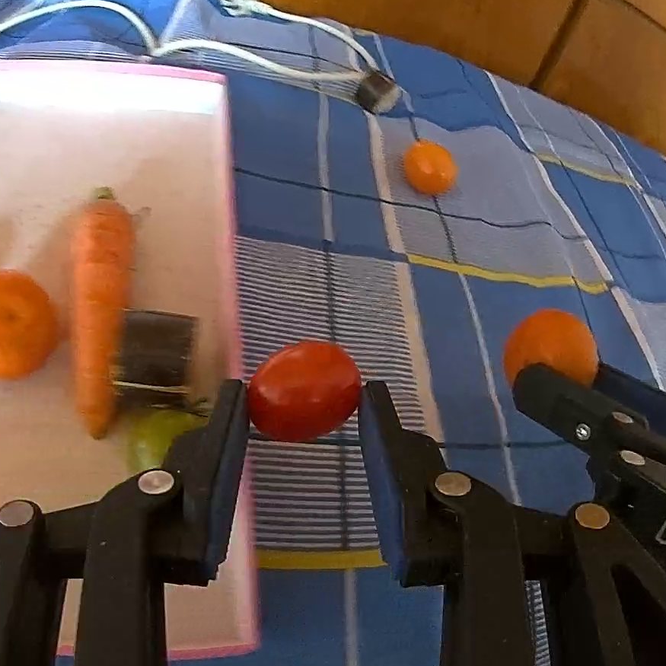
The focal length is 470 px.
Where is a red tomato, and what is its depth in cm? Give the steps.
Location: (304, 391)
Edge pixels: (304, 341), (304, 442)
Apparent size = 442 − 341 = 101 px
Actual size ≈ 2.7 cm
Distance from the camera = focal length × actual size / apparent size = 470 × 2.7 / 101 = 12.6 cm
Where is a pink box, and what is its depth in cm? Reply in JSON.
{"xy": [221, 169], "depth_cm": 22.4}
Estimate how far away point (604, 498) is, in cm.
8.3
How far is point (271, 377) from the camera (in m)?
0.119
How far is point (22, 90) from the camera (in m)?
0.251
